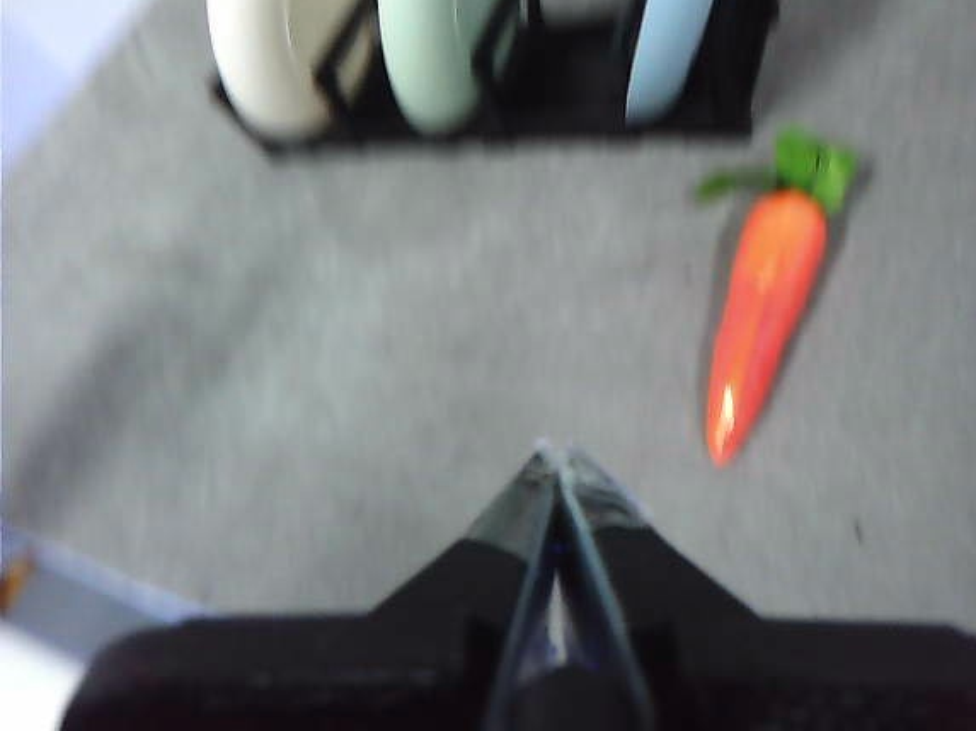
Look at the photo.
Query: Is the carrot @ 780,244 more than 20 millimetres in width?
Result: yes
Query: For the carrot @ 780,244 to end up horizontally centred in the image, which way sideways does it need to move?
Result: left
